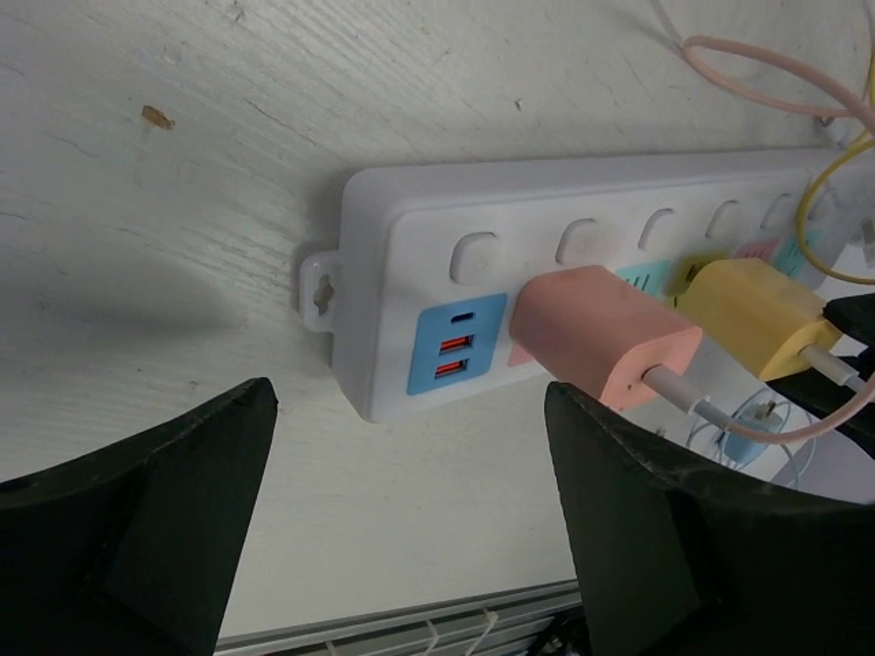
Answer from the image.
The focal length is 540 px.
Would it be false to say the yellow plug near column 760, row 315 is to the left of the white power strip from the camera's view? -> Yes
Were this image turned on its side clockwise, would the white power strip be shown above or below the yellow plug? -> Above
